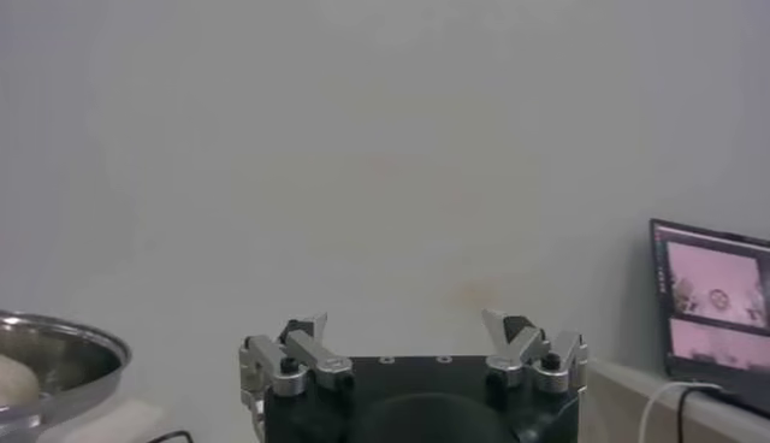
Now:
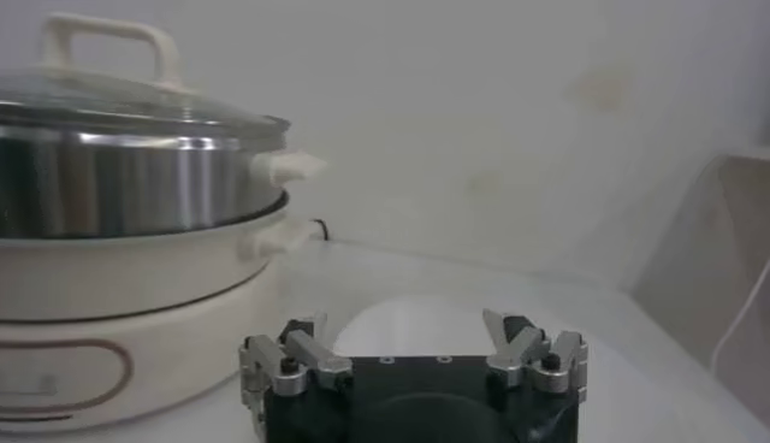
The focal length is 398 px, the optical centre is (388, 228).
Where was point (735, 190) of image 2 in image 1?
[605, 399]
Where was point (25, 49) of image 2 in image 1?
out of view
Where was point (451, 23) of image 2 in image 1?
[342, 233]
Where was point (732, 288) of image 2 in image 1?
out of view
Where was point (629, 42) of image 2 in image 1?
[498, 261]
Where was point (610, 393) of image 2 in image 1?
out of view
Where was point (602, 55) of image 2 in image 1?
[476, 271]
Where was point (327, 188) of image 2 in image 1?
[202, 387]
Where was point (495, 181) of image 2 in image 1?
hidden
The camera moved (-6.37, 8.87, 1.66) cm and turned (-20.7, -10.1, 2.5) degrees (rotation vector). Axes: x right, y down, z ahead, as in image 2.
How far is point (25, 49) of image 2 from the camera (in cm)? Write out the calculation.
In image 1: out of view, so can't triangulate
Depth ≈ 71.3 cm
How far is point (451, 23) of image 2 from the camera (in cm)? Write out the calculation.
In image 1: (342, 233)
Lens distortion: small
Without the rotation = (342, 233) rotated by (20.7, 10.1, -2.5) degrees = (409, 84)
Disparity in y = 84 - 23 = 61 px
Pixels from centre = 84 - 228 = -144 px
Depth = (focal length * move down - pixels from centre * move ahead) / disparity = (398 * 8.87 - (-144) * 1.66) / 61 = (3530.26 - (-239.04)) / 61 = 3769.3 / 61 = 61.8 cm
